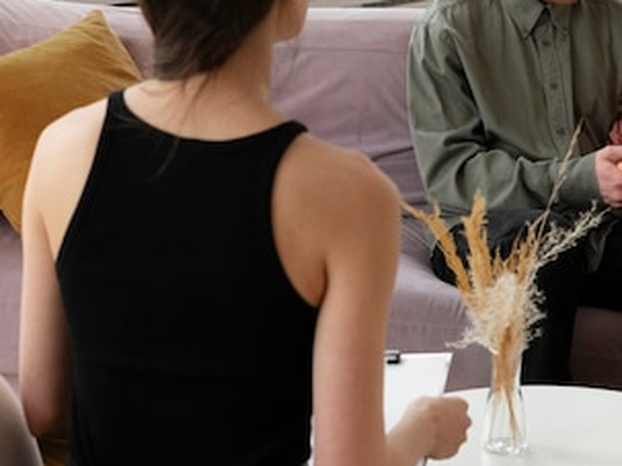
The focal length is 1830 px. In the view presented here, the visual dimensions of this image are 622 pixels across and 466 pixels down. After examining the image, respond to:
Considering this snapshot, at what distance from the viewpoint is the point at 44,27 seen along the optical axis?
3.55m

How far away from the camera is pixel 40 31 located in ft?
11.6

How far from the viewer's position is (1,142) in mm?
3234

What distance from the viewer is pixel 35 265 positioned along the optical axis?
188cm

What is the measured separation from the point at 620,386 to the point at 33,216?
4.88 ft

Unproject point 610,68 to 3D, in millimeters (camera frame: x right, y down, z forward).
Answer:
(554, -304, 3358)

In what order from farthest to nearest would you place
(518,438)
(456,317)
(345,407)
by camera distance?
1. (456,317)
2. (518,438)
3. (345,407)

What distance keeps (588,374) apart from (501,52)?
62 centimetres

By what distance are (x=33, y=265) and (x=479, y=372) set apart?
4.27 feet

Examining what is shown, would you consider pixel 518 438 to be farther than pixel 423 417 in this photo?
Yes

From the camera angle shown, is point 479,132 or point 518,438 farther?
point 479,132

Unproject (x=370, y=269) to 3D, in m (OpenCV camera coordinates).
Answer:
(0.05, 0.03, 1.66)

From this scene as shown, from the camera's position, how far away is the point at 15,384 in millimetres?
3303

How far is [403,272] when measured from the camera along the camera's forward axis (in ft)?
10.5

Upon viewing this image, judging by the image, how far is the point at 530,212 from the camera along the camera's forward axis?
317 cm

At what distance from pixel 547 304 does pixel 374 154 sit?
0.62 meters

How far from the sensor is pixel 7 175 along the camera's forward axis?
3.23m

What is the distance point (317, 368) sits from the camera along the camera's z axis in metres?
1.68

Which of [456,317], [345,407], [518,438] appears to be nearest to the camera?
[345,407]

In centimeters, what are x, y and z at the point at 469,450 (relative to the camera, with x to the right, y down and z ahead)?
(20, 28, 234)

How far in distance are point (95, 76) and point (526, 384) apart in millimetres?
1070

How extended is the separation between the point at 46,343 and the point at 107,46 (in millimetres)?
1614
